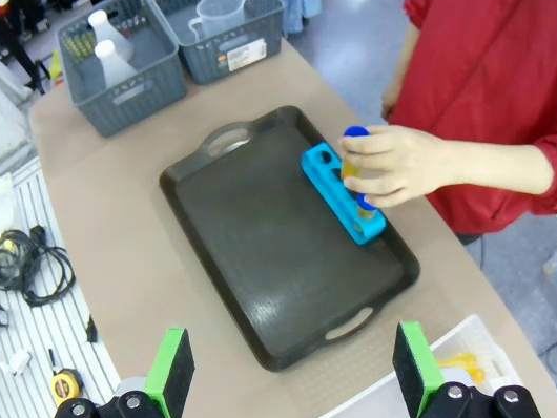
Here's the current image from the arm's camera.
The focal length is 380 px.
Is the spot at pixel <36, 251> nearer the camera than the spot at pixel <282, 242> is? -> no
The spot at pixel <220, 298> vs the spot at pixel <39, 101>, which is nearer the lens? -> spot at pixel <220, 298>
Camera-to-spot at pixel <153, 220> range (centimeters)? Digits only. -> 64
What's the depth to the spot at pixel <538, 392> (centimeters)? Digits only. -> 48
